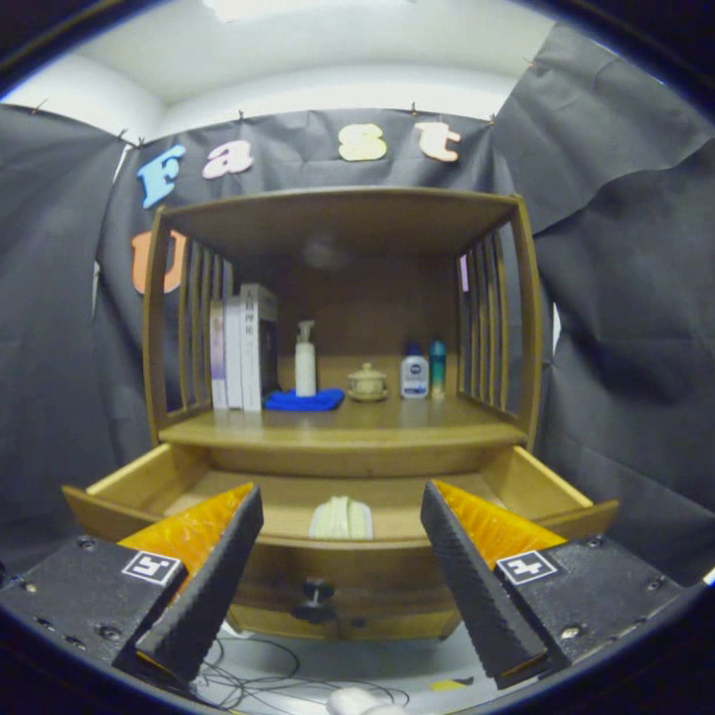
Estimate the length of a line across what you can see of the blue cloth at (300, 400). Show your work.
True size: about 15.3 cm
Opposite edges: (266, 400), (343, 400)
Size in the image = 343 - 266 = 77 px
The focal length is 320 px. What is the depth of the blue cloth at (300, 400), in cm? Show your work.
Distance = focal length * true size / size in the image = 320 * 15.3 / 77 = 63.6 cm
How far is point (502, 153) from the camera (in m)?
0.984
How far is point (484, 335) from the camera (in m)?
0.563
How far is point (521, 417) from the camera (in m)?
0.405
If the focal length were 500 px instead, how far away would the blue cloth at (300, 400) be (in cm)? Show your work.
Distance = focal length * true size / size in the image = 500 * 15.3 / 77 = 99.4 cm
